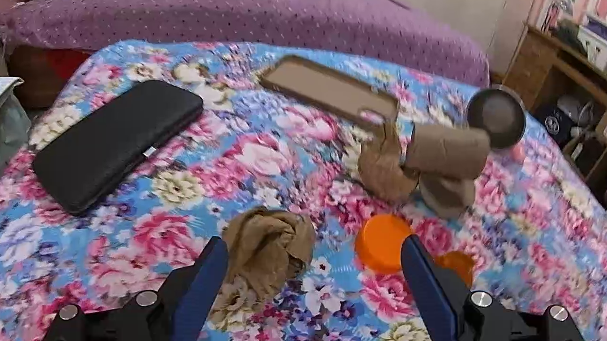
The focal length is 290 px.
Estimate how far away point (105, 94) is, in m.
0.23
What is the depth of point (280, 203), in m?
0.19
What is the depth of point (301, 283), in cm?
15.3
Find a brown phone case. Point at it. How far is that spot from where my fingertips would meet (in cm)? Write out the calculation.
Where the fingertips would meet: pixel (312, 243), depth ≈ 13.1 cm
Brown phone case: pixel (327, 90), depth ≈ 30.8 cm
Ahead = object depth − fingertip depth = 30.8 − 13.1 = 17.7 cm
Right of the fingertips ≈ 1.6 cm
Down from the fingertips ≈ -11.6 cm
Straight-line distance = √(ahead² + right² + down²) = √(17.7² + 1.6² + (-11.6)²) = 21.2 cm
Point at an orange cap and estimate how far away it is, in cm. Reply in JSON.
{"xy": [382, 242], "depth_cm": 17.2}
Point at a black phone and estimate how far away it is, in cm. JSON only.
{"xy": [118, 145], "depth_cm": 18.0}
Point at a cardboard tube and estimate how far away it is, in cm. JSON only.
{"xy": [449, 154], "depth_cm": 17.7}
